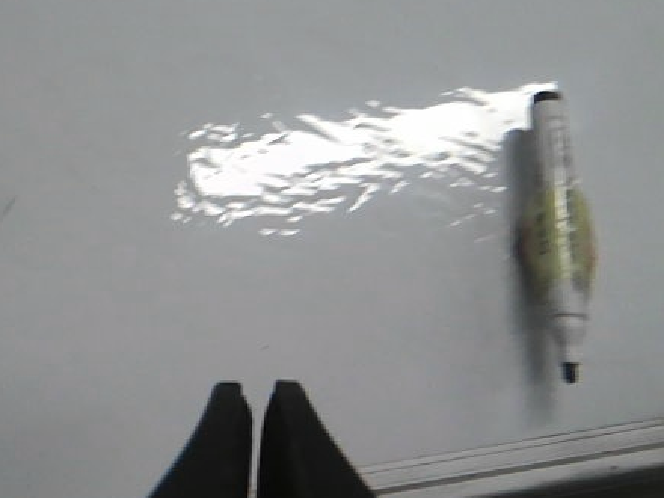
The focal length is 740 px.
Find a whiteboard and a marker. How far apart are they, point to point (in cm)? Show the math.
Whiteboard: pixel (20, 285), depth ≈ 30.0 cm
Marker: pixel (556, 243), depth ≈ 29.3 cm
Gap across the image ≈ 21.3 cm
Depth gap = 30.0 − 29.3 = 0.7 cm
Distance = √(gap across the image² + depth gap²) = √(21.3² + 0.7²) = 21.3 cm
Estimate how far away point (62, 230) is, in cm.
30.8
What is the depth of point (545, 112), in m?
0.32
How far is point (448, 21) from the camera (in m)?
0.36
